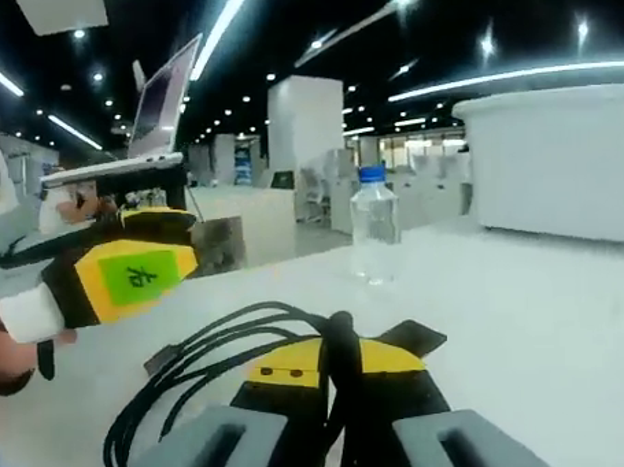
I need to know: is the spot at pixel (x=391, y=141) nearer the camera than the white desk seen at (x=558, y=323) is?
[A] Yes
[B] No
B
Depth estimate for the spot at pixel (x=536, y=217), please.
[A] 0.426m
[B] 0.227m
A
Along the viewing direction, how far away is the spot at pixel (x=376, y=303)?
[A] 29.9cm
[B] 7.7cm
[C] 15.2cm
A
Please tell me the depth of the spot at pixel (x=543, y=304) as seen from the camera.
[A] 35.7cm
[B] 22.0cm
B
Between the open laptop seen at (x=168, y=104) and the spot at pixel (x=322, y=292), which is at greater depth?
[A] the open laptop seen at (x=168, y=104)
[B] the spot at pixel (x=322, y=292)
A
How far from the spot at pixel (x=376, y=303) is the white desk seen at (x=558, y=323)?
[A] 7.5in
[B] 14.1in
A
